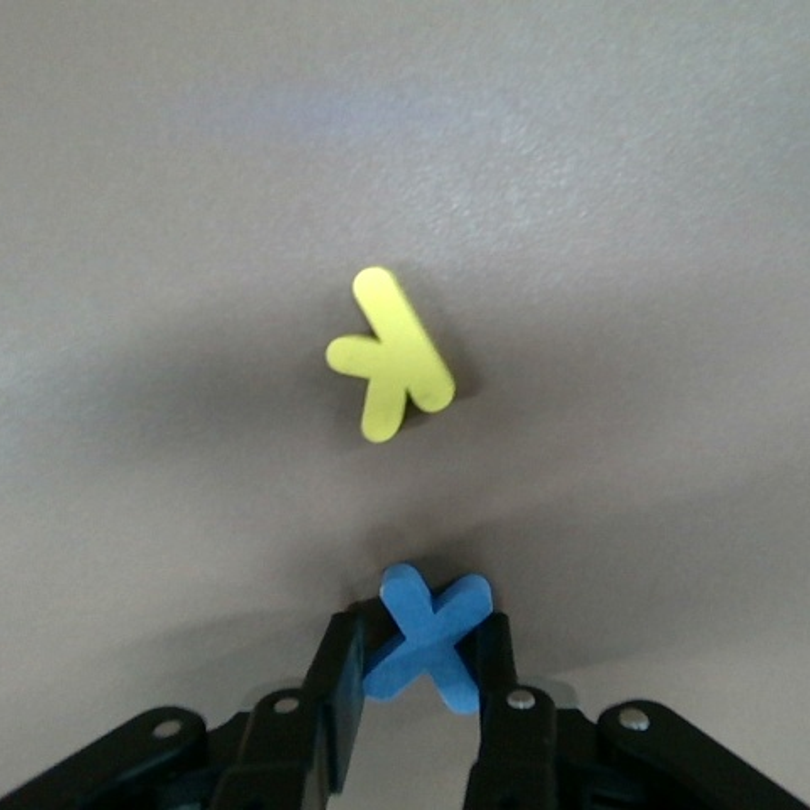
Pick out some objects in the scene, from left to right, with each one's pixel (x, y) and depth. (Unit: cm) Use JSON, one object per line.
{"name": "yellow letter K", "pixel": [399, 365], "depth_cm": 14.1}
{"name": "blue foam piece", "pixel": [431, 628], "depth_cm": 15.2}

